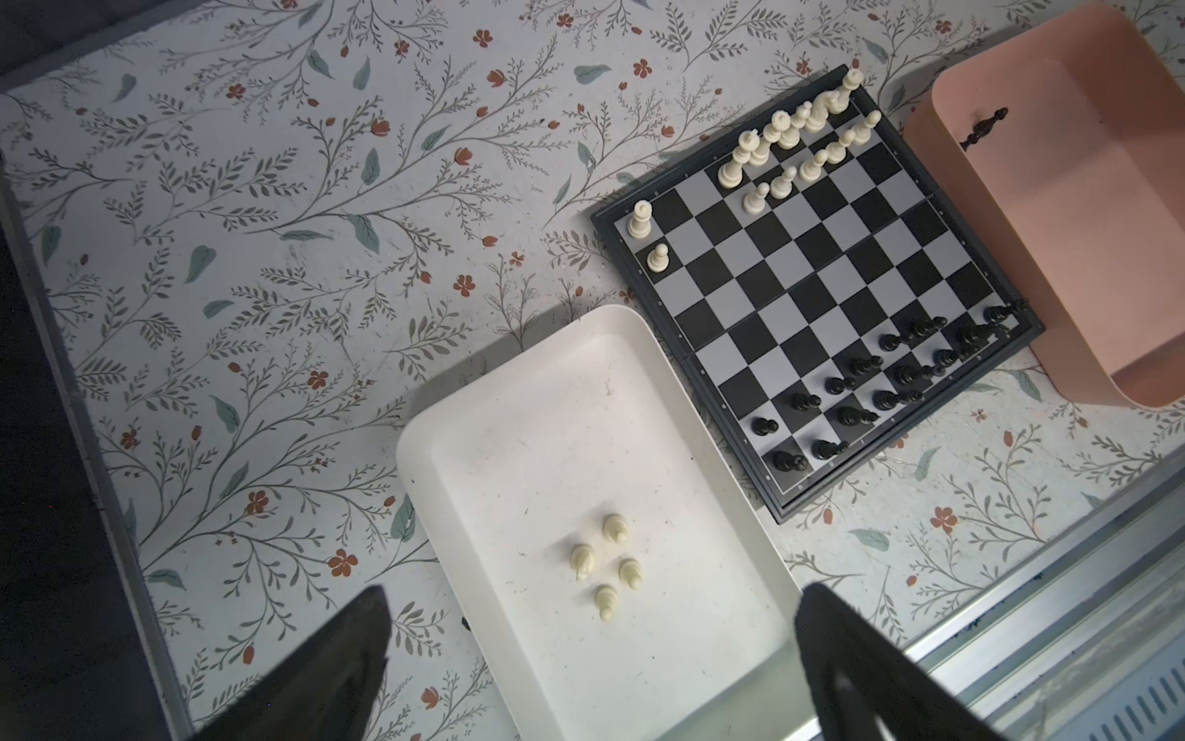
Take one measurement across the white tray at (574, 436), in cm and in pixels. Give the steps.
Real size ≈ 19.0 cm
Opposite edges: (479, 643), (742, 493)
Apparent size = √((742 - 479)² + (643 - 493)²) = 303 px
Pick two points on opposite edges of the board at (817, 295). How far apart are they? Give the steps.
Real size ≈ 24.7 cm
Opposite edges: (709, 145), (911, 426)
Apparent size = √((911 - 709)² + (426 - 145)²) = 346 px
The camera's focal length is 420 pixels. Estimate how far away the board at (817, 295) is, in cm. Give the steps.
Depth = focal length · real size / apparent size = 420 · 24.7 / 346 = 30.0 cm
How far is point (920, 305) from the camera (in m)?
0.311
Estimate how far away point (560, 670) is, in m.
0.283
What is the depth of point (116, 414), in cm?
30.8
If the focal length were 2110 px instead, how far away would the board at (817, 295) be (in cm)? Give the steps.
Depth = focal length · real size / apparent size = 2110 · 24.7 / 346 = 150.6 cm
